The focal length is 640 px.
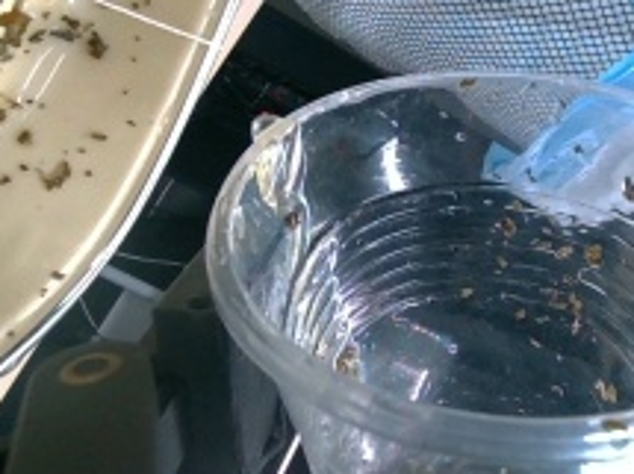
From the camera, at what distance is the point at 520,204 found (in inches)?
5.23

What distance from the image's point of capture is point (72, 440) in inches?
2.59

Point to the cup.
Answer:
(514, 319)

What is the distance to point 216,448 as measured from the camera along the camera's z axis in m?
0.085

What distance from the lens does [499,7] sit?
0.243 m

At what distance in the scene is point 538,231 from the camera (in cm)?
13.4
